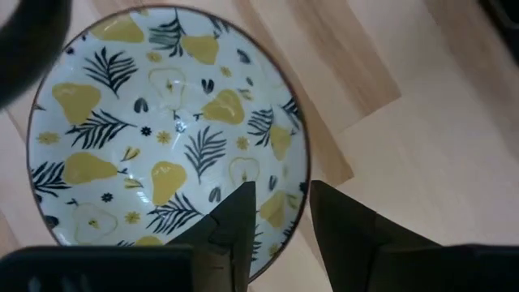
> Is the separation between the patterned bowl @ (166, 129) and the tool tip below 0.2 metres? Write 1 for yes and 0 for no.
1
